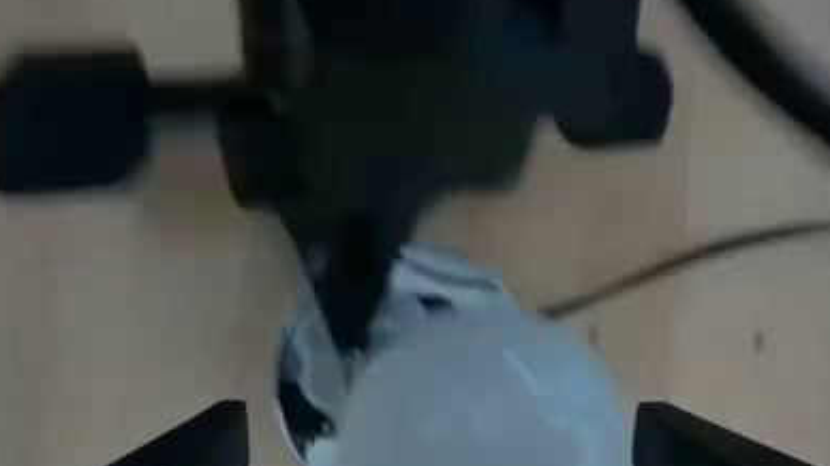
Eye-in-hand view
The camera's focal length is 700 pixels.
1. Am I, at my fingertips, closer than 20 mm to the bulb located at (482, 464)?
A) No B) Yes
A) No
